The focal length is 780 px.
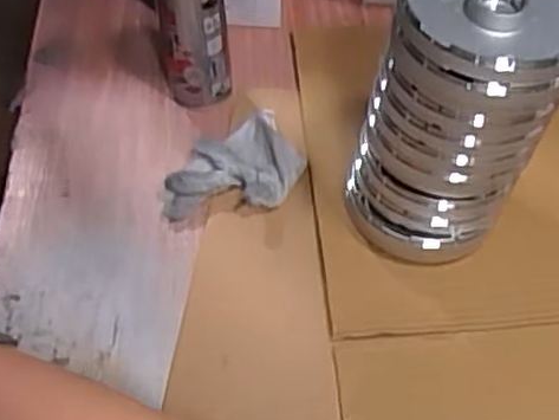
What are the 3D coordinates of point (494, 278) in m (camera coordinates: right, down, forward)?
(0.183, 0.058, 0.653)

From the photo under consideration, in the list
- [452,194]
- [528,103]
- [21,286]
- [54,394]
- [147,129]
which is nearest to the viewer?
[54,394]

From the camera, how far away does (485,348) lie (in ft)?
2.039

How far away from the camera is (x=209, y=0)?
2.329 feet

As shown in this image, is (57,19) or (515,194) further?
(57,19)

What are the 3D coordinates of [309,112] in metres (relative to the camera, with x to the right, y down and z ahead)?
(0.029, -0.093, 0.765)

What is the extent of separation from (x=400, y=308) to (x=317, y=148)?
0.185m

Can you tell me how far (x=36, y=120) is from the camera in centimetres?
78.1

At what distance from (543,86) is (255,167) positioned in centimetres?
29.3

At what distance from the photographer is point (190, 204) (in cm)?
71.5

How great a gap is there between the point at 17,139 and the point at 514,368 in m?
0.498

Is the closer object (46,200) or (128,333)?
(128,333)

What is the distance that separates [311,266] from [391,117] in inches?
5.98

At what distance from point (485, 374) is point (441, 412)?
0.050 m

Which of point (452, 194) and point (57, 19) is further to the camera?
point (57, 19)

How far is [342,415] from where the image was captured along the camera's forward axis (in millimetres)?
594

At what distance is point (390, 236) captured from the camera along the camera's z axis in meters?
0.669

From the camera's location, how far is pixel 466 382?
60.6 cm

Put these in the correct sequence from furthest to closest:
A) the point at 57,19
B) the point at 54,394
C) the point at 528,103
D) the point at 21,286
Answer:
the point at 57,19 → the point at 21,286 → the point at 528,103 → the point at 54,394

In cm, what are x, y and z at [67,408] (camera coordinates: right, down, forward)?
(-10.6, 10.1, 40.2)

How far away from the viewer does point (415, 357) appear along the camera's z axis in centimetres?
62.1

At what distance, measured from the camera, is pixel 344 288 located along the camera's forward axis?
2.170 ft

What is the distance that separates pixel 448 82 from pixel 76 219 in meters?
0.365
